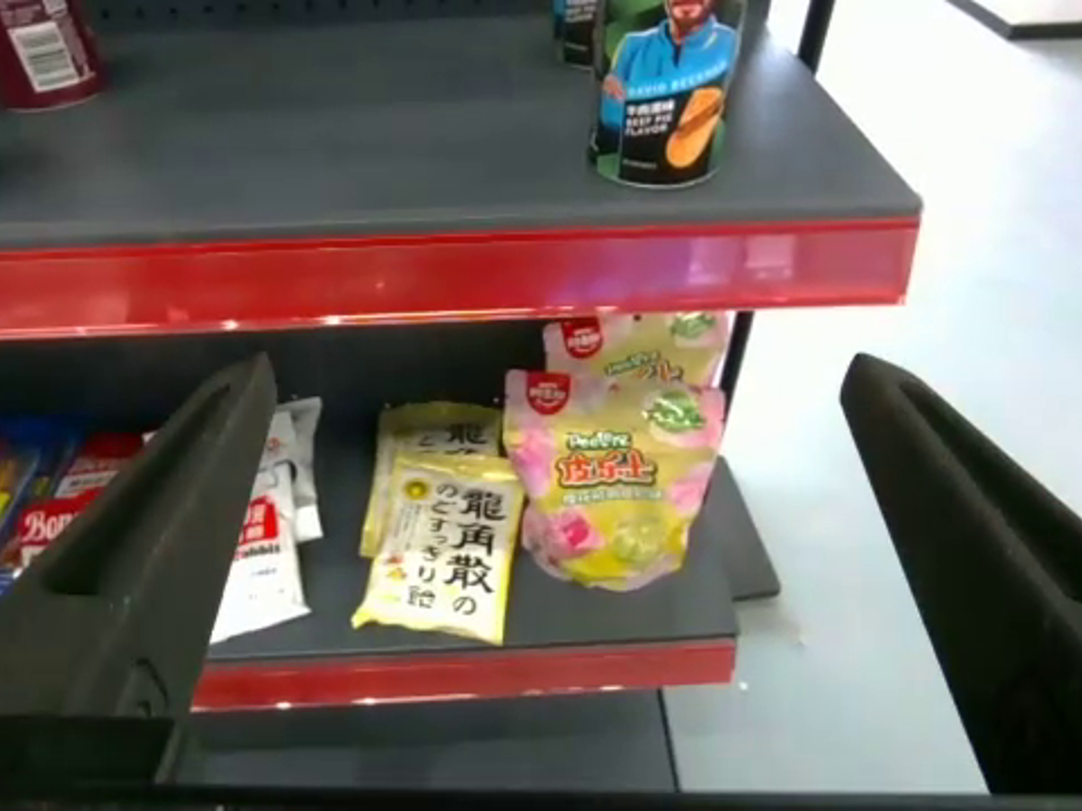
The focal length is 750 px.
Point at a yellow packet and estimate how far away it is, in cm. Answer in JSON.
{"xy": [438, 589], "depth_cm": 66.0}
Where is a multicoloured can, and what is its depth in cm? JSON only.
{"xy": [28, 34], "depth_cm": 41.6}
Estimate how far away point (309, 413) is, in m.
0.794
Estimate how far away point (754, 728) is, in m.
1.123
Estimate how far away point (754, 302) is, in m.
0.348
